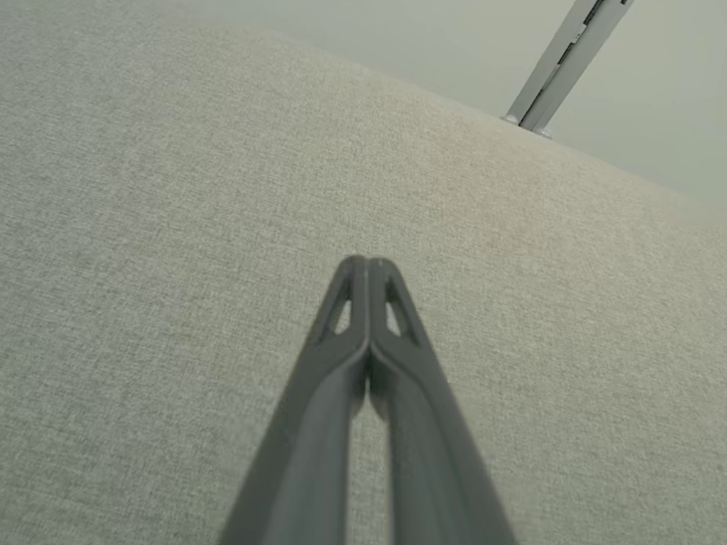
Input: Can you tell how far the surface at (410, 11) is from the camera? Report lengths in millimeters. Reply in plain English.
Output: The surface at (410, 11) sits 744 mm from the camera.
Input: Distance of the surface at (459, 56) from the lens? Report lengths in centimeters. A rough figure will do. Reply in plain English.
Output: The surface at (459, 56) has a depth from the camera of 79 cm.
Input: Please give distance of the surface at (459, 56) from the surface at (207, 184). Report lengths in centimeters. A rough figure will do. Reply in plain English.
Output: The direct distance between the surface at (459, 56) and the surface at (207, 184) works out to 67 cm.
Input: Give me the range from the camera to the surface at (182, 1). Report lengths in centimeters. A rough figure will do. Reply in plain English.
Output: The surface at (182, 1) sits 42 cm from the camera.
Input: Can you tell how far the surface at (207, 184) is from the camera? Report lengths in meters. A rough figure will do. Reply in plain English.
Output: From the viewpoint of this photo, the surface at (207, 184) is 0.25 m away.
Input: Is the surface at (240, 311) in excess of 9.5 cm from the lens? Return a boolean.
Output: true
